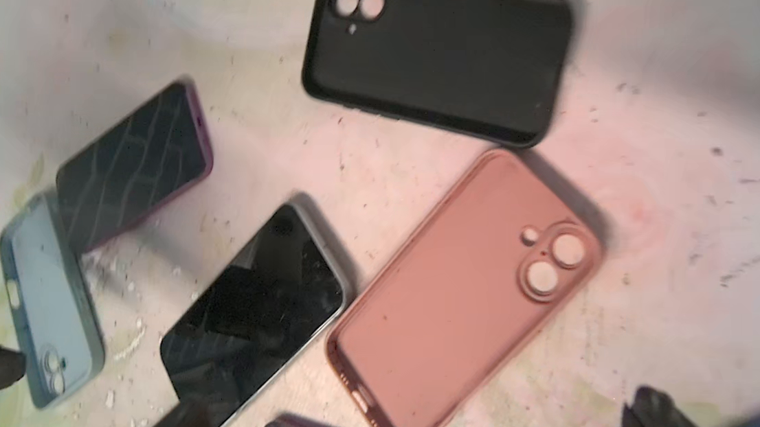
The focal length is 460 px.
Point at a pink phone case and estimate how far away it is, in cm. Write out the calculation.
Location: (499, 254)
Endpoints: (356, 404), (555, 195)
Size in pixels = sqrt((555 - 356)**2 + (404 - 195)**2) = 289 px
Physical size ~ 15.3 cm
Depth = focal length * physical size / size in pixels = 460 * 15.3 / 289 = 24.4 cm
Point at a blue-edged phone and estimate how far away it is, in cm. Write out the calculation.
Location: (59, 333)
Endpoints: (26, 206), (72, 392)
Size in pixels = sqrt((72 - 26)**2 + (392 - 206)**2) = 192 px
Physical size ~ 15.2 cm
Depth = focal length * physical size / size in pixels = 460 * 15.2 / 192 = 36.4 cm
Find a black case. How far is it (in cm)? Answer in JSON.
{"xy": [457, 62], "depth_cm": 25.1}
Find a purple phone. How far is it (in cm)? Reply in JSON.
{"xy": [150, 156], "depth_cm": 33.5}
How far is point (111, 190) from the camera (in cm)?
34.7
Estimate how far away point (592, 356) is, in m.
0.22
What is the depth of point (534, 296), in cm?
22.7
